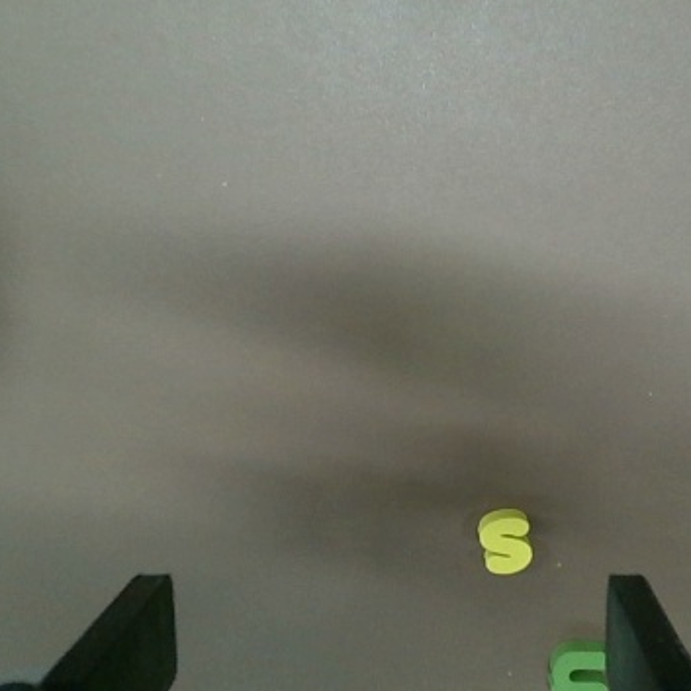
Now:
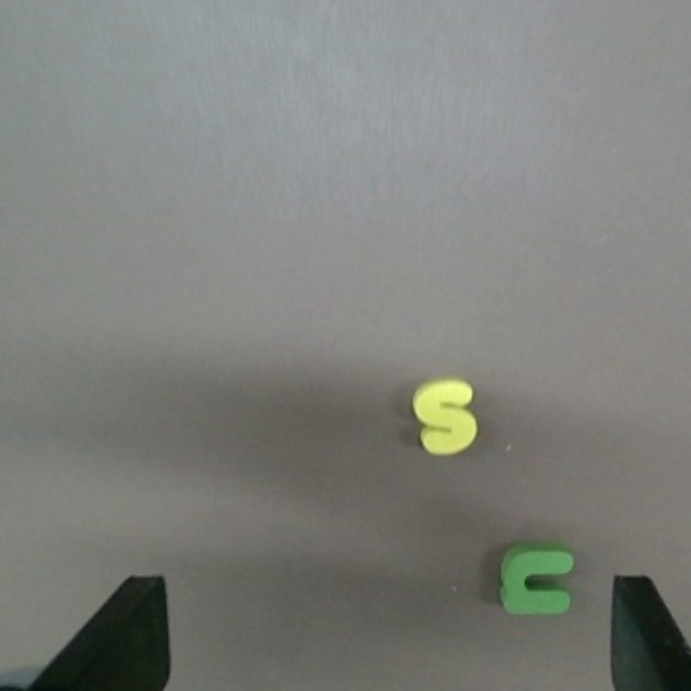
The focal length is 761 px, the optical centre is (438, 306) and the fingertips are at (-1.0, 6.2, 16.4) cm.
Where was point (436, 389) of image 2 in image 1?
[498, 523]
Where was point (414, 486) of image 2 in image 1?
[476, 593]
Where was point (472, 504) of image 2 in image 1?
[526, 610]
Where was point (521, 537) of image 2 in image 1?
[568, 636]
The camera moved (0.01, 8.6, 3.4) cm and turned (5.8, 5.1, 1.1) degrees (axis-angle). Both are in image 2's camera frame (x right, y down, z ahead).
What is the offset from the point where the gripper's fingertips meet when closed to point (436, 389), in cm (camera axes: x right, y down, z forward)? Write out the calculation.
Match in image 1: (498, 523)
Lens distortion: small
Without the rotation = (498, 523) rotated by (-5.8, -5.1, -1.1) degrees = (436, 608)
Disparity in y = 608 − 389 = 219 px
Pixels from centre = 608 − 306 = 302 px
Depth = (focal length × move down − pixels from centre × move ahead) ÷ disparity = (761 × 8.6 − 302 × 3.4) ÷ 219 = (6544.6 − 1026.8) ÷ 219 = 5517.8 ÷ 219 = 25.2 cm
Right of the camera = (x − centre x) × depth ÷ focal length = (436 − 438) × 25.2 ÷ 761 = -0.1 cm
Down from the camera = (y − centre y) × depth ÷ focal length = (389 − 306) × 25.2 ÷ 761 = 2.7 cm
Offset = (right, down, depth) − fingertips = (-0.1, 2.7, 25.2) − (-1.0, 6.2, 16.4) = (0.9, -3.5, 8.8) cm
Between the fingers? no
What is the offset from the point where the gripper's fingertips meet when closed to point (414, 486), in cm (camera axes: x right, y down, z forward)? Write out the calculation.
Match in image 1: (476, 593)
Lens distortion: small
Without the rotation = (476, 593) rotated by (-5.8, -5.1, -1.1) degrees = (415, 684)
Disparity in y = 684 − 486 = 198 px
Pixels from centre = 684 − 306 = 378 px
Depth = (focal length × move down − pixels from centre × move ahead) ÷ disparity = (761 × 8.6 − 378 × 3.4) ÷ 198 = (6544.6 − 1285.2) ÷ 198 = 5259.4 ÷ 198 = 26.6 cm
Right of the camera = (x − centre x) × depth ÷ focal length = (414 − 438) × 26.6 ÷ 761 = -0.8 cm
Down from the camera = (y − centre y) × depth ÷ focal length = (486 − 306) × 26.6 ÷ 761 = 6.3 cm
Offset = (right, down, depth) − fingertips = (-0.8, 6.3, 26.6) − (-1.0, 6.2, 16.4) = (0.2, 0.1, 10.2) cm
Between the fingers? no
